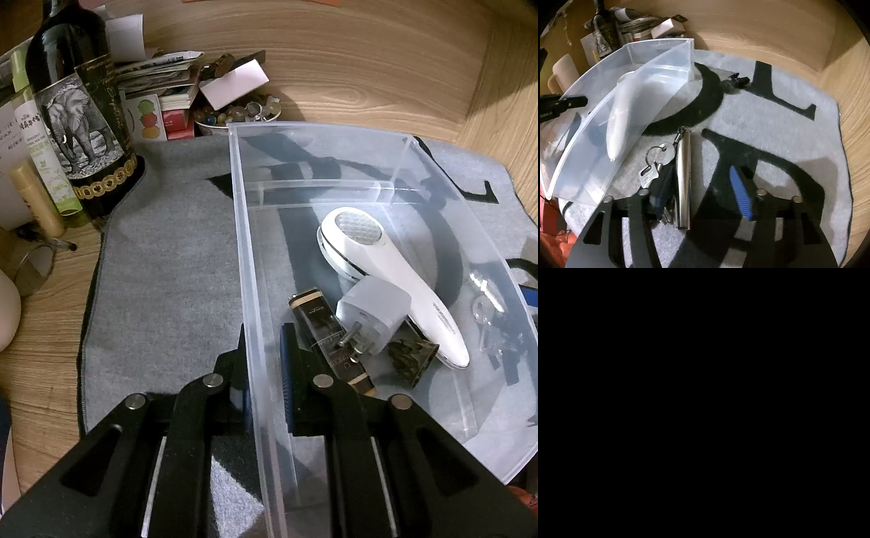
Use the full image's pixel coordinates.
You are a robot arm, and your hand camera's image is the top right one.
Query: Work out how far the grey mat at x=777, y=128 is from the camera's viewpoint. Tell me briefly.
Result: It's roughly 15.1 cm from the lens.
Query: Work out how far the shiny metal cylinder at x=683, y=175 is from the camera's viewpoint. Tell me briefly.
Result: It's roughly 10.9 cm from the lens.
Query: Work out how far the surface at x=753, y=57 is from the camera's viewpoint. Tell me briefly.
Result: It's roughly 29.4 cm from the lens.
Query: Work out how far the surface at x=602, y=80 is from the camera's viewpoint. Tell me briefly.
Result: It's roughly 17.3 cm from the lens.
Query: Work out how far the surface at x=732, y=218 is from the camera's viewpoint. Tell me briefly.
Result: It's roughly 9.5 cm from the lens.
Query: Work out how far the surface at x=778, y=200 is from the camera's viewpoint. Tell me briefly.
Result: It's roughly 6.5 cm from the lens.
